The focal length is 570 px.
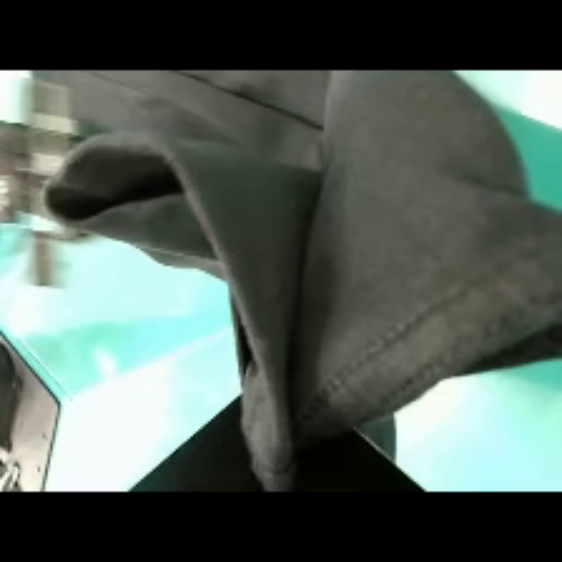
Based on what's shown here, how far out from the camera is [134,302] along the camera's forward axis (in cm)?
53.8

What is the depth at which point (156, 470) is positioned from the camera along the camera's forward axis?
0.364 ft

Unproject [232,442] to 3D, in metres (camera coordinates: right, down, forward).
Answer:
(-0.003, 0.028, 0.122)

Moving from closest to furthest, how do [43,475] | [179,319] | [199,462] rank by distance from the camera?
1. [199,462]
2. [179,319]
3. [43,475]

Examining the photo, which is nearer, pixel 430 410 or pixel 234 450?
pixel 234 450

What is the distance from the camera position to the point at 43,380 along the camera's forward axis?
69.0 cm

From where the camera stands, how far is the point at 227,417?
136mm

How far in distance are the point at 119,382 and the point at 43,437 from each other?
0.190 metres

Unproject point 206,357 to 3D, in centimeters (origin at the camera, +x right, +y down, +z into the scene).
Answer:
(-3.1, 3.8, 47.8)

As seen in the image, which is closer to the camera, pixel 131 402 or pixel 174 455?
pixel 174 455

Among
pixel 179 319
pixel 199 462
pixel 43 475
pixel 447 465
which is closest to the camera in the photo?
pixel 199 462

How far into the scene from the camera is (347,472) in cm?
10.8

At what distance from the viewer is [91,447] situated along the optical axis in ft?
2.084

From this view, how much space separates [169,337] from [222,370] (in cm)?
7.1

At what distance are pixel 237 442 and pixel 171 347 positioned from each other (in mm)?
395

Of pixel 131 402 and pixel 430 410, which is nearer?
pixel 430 410

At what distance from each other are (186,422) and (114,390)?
116 mm

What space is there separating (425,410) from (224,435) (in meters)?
0.251

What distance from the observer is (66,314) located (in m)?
0.629

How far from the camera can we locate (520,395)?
0.307 m

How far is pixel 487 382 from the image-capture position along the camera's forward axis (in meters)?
0.318

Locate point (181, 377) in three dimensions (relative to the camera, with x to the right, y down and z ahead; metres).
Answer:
(-0.055, 0.058, 0.509)

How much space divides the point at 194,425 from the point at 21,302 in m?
0.315
